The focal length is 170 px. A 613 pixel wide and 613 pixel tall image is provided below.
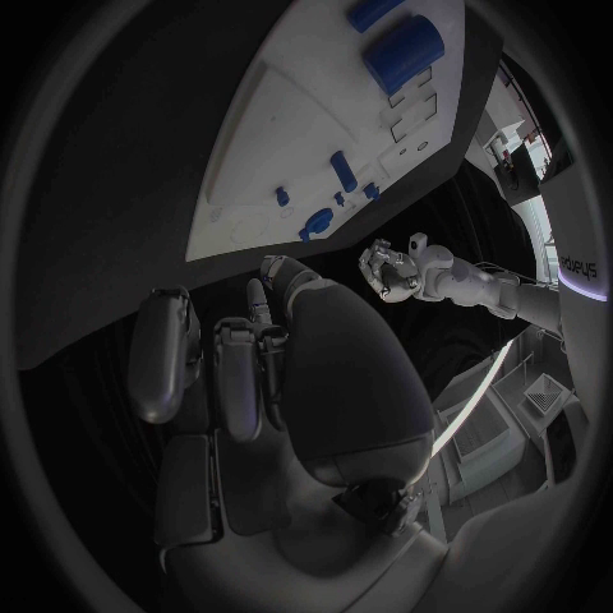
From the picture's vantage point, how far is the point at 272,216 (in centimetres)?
23.6

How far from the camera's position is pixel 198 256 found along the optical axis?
0.21 m

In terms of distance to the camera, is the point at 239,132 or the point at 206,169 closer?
the point at 239,132

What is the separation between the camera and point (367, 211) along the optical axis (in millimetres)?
444

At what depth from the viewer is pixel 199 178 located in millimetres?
120

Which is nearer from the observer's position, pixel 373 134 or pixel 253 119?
pixel 253 119

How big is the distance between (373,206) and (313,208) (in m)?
0.25

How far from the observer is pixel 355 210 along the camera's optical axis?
0.38 metres

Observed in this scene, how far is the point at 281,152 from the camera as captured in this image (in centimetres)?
12.4

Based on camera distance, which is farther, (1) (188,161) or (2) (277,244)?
(2) (277,244)

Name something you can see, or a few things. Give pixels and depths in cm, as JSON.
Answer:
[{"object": "board", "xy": [275, 134], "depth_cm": 10.4}]

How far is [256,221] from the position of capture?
0.735 ft

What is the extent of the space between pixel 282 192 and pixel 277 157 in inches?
1.55

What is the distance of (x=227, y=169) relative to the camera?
0.11m

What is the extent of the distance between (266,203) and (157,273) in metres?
0.17

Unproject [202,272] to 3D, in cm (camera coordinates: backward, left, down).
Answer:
(-26.5, 17.3, -4.7)

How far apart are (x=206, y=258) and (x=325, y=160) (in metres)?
0.20

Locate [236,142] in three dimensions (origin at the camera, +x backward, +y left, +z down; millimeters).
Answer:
(-93, 46, -91)
